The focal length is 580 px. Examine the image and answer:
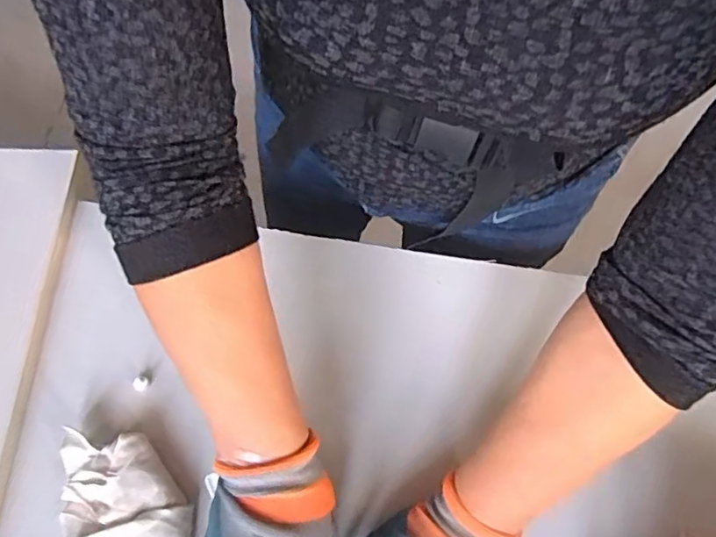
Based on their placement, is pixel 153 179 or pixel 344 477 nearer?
pixel 153 179

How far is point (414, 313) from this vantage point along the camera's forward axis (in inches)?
21.10

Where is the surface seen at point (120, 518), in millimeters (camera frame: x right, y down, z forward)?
(-176, 185, 414)

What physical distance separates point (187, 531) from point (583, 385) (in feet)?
0.994

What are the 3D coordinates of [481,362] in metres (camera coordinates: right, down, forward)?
(0.107, 0.083, 0.507)

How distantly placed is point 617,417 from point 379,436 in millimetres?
200

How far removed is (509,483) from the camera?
0.367 metres

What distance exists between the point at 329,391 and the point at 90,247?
0.860 ft

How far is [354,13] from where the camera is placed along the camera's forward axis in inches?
9.97

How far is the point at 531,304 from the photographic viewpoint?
0.529m

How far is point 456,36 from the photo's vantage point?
24.7 cm

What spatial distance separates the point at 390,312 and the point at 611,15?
348 mm

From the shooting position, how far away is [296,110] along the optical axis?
44.0 cm

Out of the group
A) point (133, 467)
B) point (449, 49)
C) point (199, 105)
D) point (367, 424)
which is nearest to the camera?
point (449, 49)

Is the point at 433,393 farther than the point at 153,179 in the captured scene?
Yes

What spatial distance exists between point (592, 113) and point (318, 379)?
31.9 centimetres

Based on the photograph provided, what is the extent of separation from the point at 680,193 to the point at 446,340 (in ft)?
0.903

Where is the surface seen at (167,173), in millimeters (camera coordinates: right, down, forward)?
(-102, -50, 313)

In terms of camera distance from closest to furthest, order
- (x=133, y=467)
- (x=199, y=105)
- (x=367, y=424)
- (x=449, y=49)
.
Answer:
(x=449, y=49) < (x=199, y=105) < (x=133, y=467) < (x=367, y=424)

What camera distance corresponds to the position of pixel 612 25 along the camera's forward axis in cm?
22.5

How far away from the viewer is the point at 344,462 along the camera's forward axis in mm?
466

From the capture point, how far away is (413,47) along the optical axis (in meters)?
0.258
